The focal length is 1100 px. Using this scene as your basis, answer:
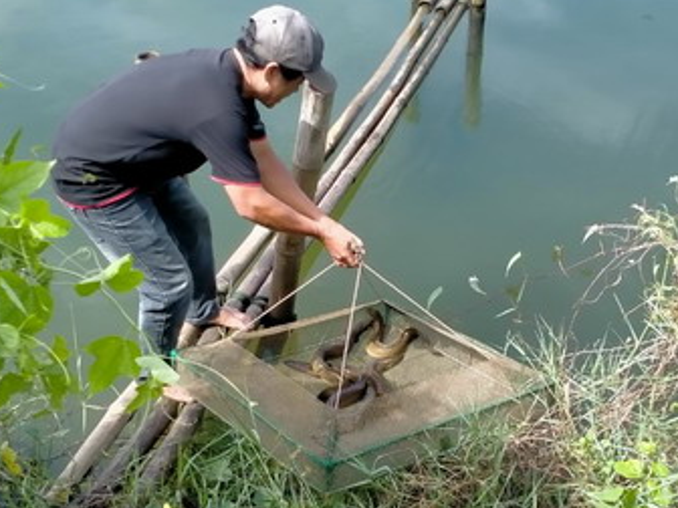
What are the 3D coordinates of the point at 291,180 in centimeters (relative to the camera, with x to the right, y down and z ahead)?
(-14, -22, 324)

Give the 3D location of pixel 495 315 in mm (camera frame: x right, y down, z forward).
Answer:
(647, 255, 4514)

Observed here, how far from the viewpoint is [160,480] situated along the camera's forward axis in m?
2.77

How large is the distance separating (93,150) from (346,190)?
6.01 feet

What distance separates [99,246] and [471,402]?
4.12ft

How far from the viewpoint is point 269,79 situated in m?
3.00

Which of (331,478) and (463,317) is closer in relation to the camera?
(331,478)

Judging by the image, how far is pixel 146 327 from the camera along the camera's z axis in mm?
3425

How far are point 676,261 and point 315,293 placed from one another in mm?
1911

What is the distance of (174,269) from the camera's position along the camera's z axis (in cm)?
332

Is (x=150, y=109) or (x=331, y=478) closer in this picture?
(x=331, y=478)

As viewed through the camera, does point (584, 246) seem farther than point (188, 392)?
Yes

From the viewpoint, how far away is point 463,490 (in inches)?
98.1

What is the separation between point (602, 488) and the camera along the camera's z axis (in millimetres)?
2372

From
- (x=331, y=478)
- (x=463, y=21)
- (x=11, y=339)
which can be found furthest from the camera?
(x=463, y=21)

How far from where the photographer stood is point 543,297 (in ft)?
15.2

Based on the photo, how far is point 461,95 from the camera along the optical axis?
6.41 metres

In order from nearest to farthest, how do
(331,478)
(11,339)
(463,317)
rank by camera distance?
(11,339)
(331,478)
(463,317)

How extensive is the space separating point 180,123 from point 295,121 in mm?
2528

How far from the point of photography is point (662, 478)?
229 centimetres

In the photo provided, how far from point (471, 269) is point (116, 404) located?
2136 millimetres

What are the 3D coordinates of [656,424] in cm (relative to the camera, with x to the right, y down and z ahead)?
(76, 41, 257)

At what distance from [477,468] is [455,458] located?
0.24ft
